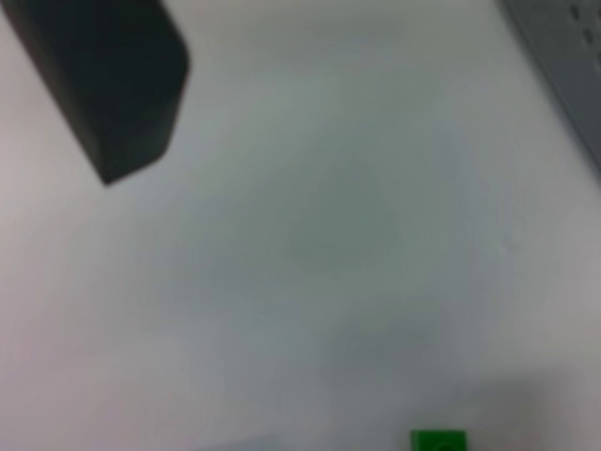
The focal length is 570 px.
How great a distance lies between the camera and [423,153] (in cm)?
22.0

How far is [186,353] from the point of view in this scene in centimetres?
19.4

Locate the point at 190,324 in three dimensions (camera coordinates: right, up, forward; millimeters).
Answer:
(-40, -33, 197)

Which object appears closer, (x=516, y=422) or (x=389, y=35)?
(x=516, y=422)

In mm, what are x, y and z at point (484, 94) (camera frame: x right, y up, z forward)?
(71, 54, 229)

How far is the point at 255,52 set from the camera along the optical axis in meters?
0.233

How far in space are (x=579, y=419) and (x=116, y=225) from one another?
0.173 metres

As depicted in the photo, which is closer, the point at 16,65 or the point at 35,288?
the point at 35,288

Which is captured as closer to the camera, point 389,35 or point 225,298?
point 225,298

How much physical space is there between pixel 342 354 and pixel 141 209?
0.090 meters

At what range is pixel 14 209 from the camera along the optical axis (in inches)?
8.20

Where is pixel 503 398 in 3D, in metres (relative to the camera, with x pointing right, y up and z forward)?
(0.066, -0.057, 0.192)

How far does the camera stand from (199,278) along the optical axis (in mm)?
202

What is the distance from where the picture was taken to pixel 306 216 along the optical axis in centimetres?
21.1

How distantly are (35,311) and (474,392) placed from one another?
15.2 cm

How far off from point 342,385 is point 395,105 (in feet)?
0.361

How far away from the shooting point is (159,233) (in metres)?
0.207

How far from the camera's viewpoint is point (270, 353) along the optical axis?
0.194 meters

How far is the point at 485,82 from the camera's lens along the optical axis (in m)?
0.230

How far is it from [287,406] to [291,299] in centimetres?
3.6

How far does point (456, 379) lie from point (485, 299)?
30mm
